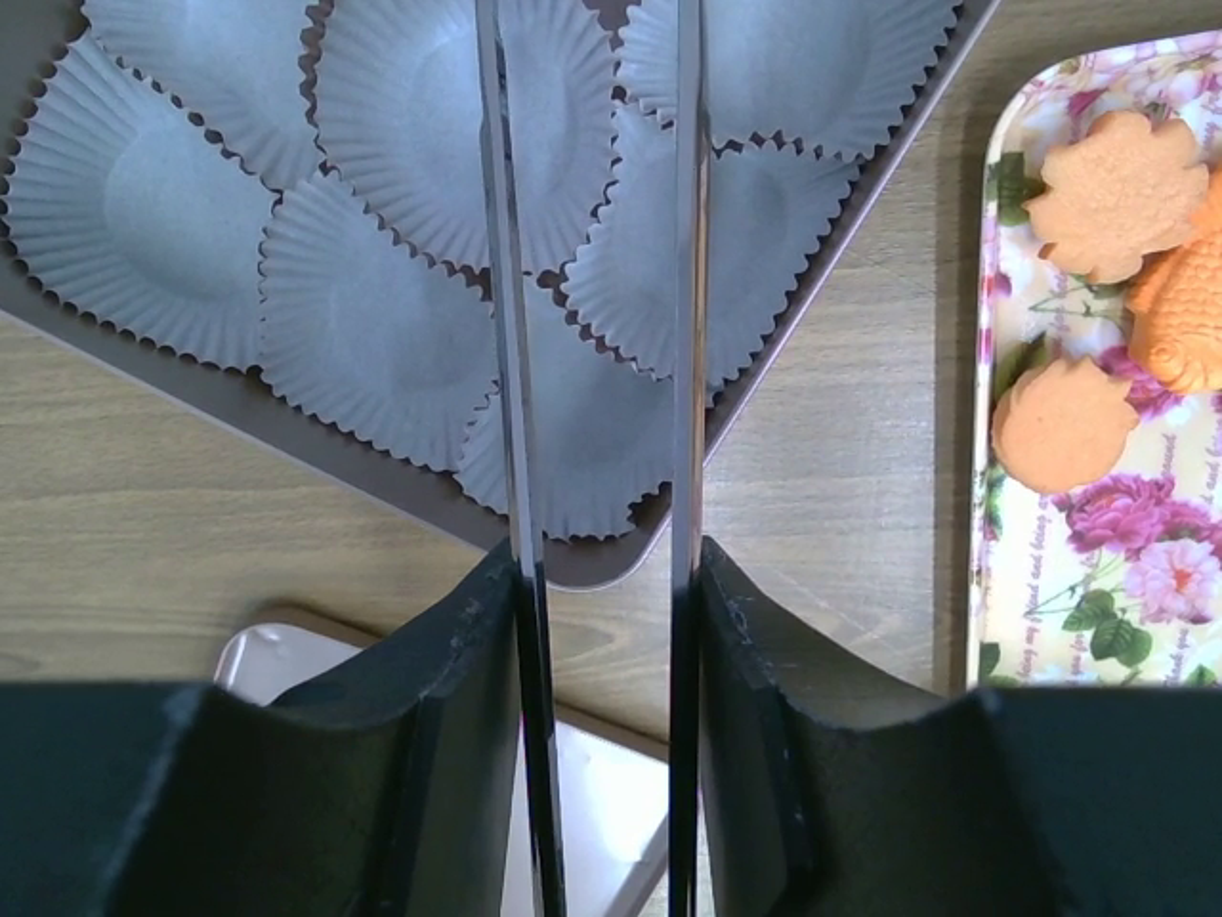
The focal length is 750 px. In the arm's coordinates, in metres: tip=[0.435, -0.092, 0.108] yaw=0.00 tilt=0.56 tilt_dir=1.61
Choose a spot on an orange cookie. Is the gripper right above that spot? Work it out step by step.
Orange cookie: pixel (1121, 199)
Spot straight below the gripper: (618, 434)
Offset right in the picture ≈ 0.135 m
Offset up in the picture ≈ 0.068 m
Picture right, in the arm's axes = (cos(yaw), sin(yaw)) = (cos(0.00), sin(0.00)) = (1.000, 0.000)
Picture up, in the arm's axes = (-sin(yaw), cos(yaw)) = (0.000, 1.000)
Move = offset right × picture right + offset up × picture up = 0.135 × (1.000, 0.000) + 0.068 × (0.000, 1.000) = (0.135, 0.068) m
Goal = tip + move = (0.435, -0.092) + (0.135, 0.068) = (0.570, -0.024) m
Distance to move = √(0.135² + 0.068²) = 0.151 m
Lined up (within 0.02 m)? 0.151 ≥ 0.02, so no
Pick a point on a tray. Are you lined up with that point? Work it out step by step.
Tray: pixel (231, 400)
Spot straight below the gripper: (618, 434)
Offset right in the picture ≈ -0.099 m
Offset up in the picture ≈ 0.020 m
Picture right, in the arm's axes = (cos(yaw), sin(yaw)) = (cos(0.00), sin(0.00)) = (1.000, 0.000)
Picture up, in the arm's axes = (-sin(yaw), cos(yaw)) = (0.000, 1.000)
Move = offset right × picture right + offset up × picture up = -0.099 × (1.000, 0.000) + 0.020 × (0.000, 1.000) = (-0.099, 0.020) m
Goal = tip + move = (0.435, -0.092) + (-0.099, 0.020) = (0.336, -0.072) m
Distance to move = √((-0.099)² + 0.020²) = 0.101 m
Lined up (within 0.02 m)? 0.101 ≥ 0.02, so no
